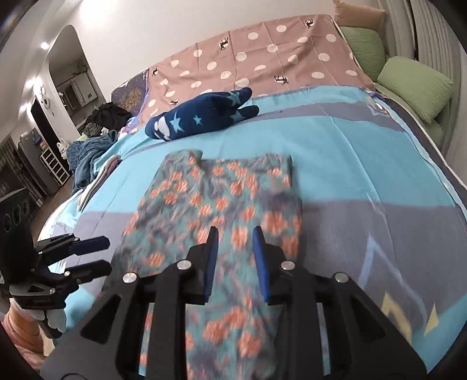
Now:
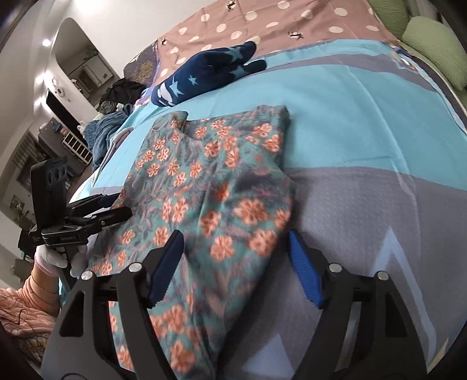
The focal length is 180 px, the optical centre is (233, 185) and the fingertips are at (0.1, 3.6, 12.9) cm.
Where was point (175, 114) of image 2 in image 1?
[192, 152]
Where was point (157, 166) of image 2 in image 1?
[175, 196]
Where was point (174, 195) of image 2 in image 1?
[209, 225]
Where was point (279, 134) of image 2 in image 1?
[288, 176]
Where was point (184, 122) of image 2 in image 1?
[200, 160]
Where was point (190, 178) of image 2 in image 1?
[216, 210]
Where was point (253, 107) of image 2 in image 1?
[260, 153]
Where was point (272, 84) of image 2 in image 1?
[271, 132]
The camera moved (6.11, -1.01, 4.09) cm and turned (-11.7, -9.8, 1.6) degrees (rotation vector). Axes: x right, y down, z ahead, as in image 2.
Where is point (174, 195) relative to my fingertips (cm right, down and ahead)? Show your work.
Same point in image 1: (209, 225)
Lens distortion: small
Without the rotation = (209, 225) rotated by (11.7, 9.8, -1.6) degrees = (241, 188)
Shift in x = 241 - 174 = 67 px
Pixels from centre = 241 - 233 = 8 px
Depth = (focal length * move right - pixels from centre * move ahead) / shift = (180 * 6.11 - 8 * 4.09) / 67 = (1099.8 - 32.72) / 67 = 1067.08 / 67 = 15.9 cm
Right of the camera ≈ -5.5 cm
Down from the camera ≈ 0.9 cm
From the fingertips = (right, down, depth) - fingertips = (-5.5, 0.9, 15.9) - (0.1, 3.6, 12.9) = (-5.6, -2.7, 3.0) cm
Between the fingers? no
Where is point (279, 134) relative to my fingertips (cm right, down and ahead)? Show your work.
Same point in image 1: (288, 176)
Lens distortion: small
Without the rotation = (288, 176) rotated by (11.7, 9.8, -1.6) degrees = (326, 134)
Shift in x = 326 - 279 = 47 px
Pixels from centre = 326 - 233 = 93 px
Depth = (focal length * move right - pixels from centre * move ahead) / shift = (180 * 6.11 - 93 * 4.09) / 47 = (1099.8 - 380.37) / 47 = 719.43 / 47 = 15.3 cm
Right of the camera ≈ 4.1 cm
Down from the camera ≈ -4.6 cm
From the fingertips = (right, down, depth) - fingertips = (4.1, -4.6, 15.3) - (0.1, 3.6, 12.9) = (4.0, -8.2, 2.4) cm
Between the fingers? no
